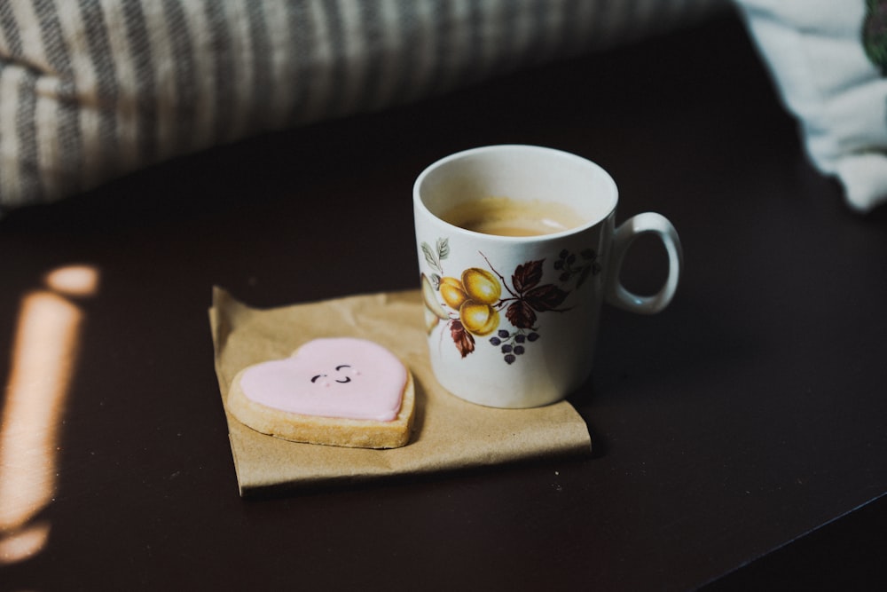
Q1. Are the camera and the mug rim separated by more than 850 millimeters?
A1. no

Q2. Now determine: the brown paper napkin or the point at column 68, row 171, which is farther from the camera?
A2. the point at column 68, row 171

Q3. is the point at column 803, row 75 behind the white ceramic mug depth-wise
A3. yes

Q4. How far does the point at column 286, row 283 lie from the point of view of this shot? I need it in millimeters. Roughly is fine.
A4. 610 millimeters

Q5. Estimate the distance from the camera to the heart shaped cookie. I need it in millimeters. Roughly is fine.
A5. 506 millimeters

